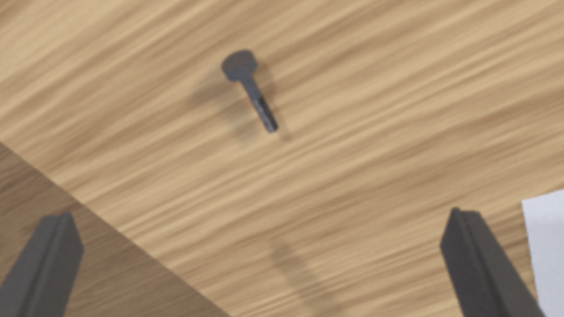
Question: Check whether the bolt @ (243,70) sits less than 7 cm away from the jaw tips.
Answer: Yes.

